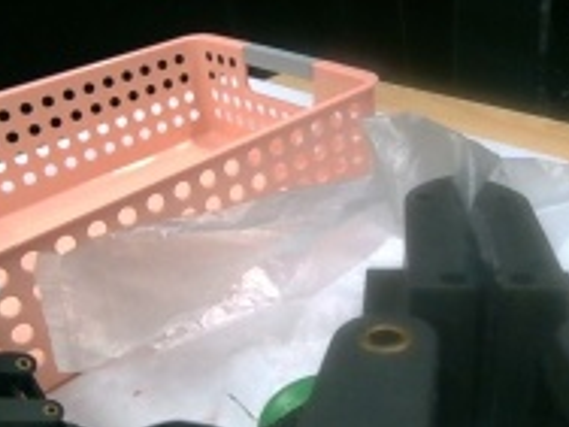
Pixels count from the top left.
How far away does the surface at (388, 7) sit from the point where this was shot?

152.7 centimeters

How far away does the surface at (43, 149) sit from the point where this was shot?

50.2 centimeters

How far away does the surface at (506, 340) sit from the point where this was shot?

7.5 centimeters

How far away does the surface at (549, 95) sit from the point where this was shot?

181.9 centimeters

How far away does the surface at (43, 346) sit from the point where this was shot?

32.1 centimeters

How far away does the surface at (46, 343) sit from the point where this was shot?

32.1 centimeters

